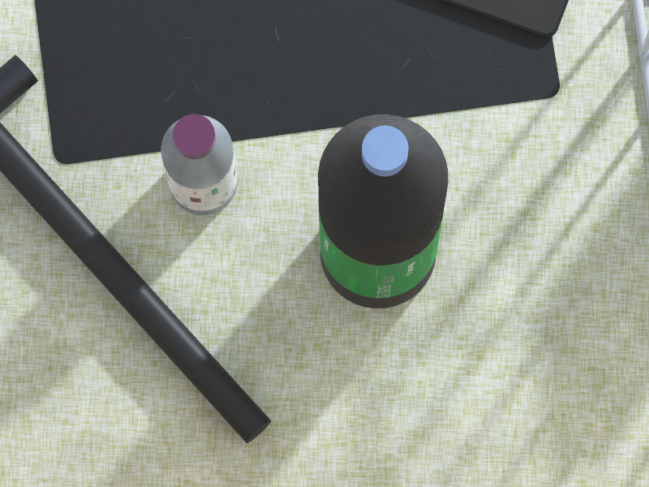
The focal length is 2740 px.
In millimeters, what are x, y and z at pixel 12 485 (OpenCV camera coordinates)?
(-231, 180, 2034)

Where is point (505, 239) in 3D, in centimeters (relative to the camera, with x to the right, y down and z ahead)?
(13.7, -0.3, 207.3)

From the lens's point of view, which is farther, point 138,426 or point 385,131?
point 138,426

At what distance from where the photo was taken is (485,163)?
2.09 meters

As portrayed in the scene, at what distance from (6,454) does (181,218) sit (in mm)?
221

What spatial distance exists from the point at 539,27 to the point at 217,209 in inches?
11.21

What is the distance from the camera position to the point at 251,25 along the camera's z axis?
2110mm

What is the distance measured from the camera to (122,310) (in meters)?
2.06

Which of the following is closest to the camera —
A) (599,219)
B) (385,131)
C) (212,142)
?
(385,131)

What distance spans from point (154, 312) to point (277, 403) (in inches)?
4.51

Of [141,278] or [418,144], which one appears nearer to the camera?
[418,144]

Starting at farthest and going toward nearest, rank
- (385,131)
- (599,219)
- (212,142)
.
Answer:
(599,219), (212,142), (385,131)

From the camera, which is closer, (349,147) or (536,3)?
(349,147)

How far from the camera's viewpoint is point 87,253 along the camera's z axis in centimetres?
204.8

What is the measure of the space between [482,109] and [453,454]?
267mm

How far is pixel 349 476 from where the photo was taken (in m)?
2.04

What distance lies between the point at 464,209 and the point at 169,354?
9.83 inches

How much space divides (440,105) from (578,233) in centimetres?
14.4

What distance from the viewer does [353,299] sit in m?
2.05

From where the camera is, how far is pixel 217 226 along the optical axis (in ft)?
6.81

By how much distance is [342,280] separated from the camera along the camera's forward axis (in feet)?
6.58

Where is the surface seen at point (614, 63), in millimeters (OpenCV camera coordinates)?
(223, -138, 2103)

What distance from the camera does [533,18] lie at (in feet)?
6.89
